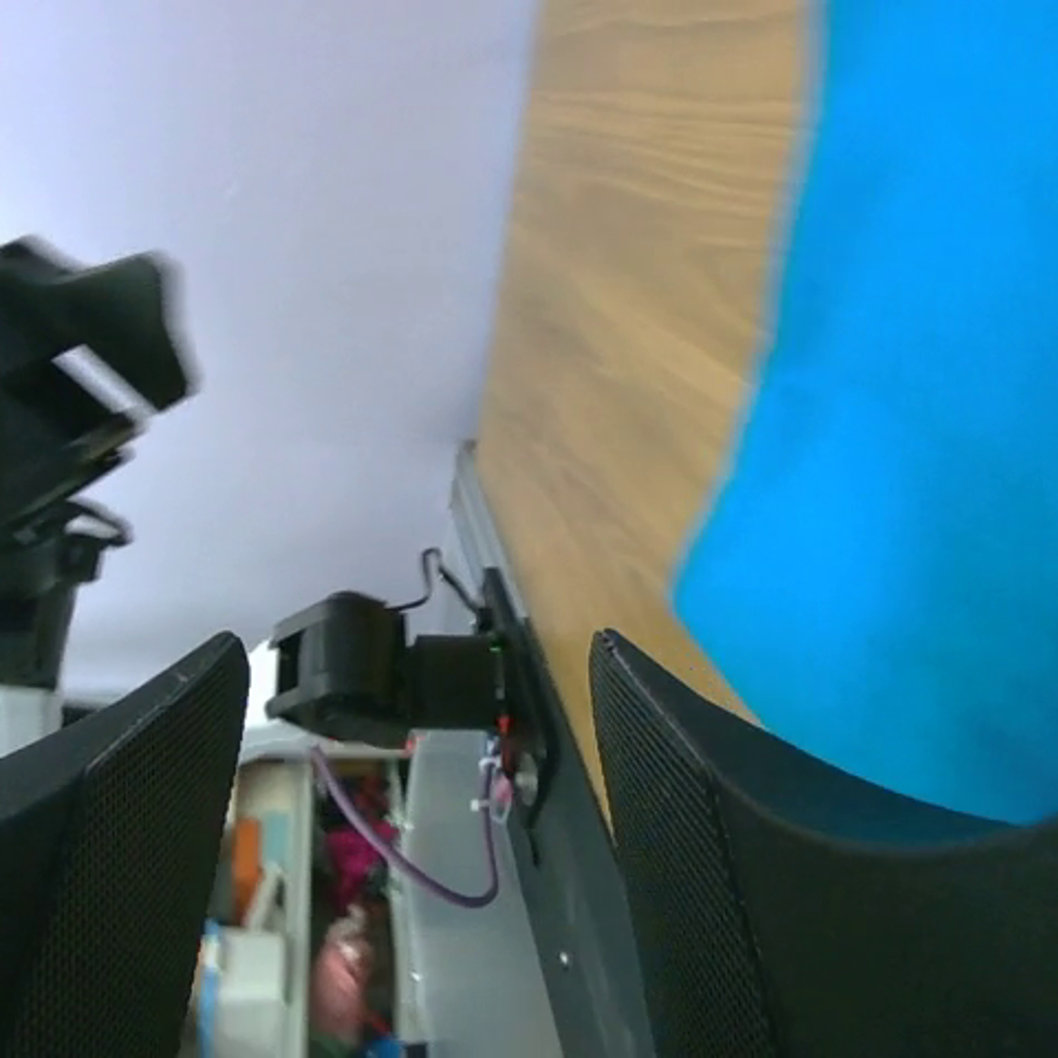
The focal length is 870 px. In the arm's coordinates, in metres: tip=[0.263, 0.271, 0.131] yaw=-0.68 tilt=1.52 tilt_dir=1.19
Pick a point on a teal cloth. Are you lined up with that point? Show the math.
Teal cloth: pixel (915, 578)
Spot straight below the gripper: (981, 668)
Offset right in the image ≈ -0.007 m
Offset up in the image ≈ 0.021 m
Image right, in the arm's axes = (cos(yaw), sin(yaw)) = (cos(-0.68), sin(-0.68)) = (0.778, -0.629)
Image up, in the arm's axes = (-sin(yaw), cos(yaw)) = (0.629, 0.778)
Move = offset right × image right + offset up × image up = -0.007 × (0.778, -0.629) + 0.021 × (0.629, 0.778) = (0.008, 0.021) m
New position = tip + move = (0.263, 0.271) + (0.008, 0.021) = (0.271, 0.292) m
Distance to move = √(0.008² + 0.021²) = 0.022 m
Lined up (within 0.02 m)? 0.022 ≥ 0.02, so no
